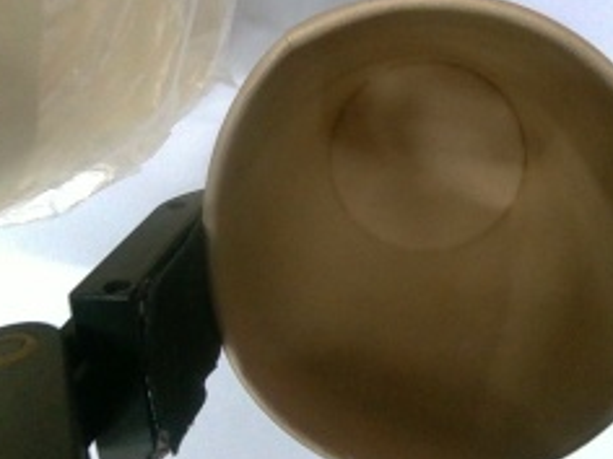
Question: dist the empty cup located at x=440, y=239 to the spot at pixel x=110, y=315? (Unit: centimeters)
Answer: Roughly 9.8 cm.

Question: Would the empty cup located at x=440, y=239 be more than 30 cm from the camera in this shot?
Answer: No.

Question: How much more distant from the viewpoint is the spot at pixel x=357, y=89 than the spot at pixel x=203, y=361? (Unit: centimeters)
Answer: Roughly 4.9 cm.

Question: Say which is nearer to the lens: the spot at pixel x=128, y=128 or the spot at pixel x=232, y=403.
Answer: The spot at pixel x=128, y=128.

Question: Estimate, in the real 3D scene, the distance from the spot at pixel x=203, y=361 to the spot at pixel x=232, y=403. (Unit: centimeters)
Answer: Roughly 19.5 cm.

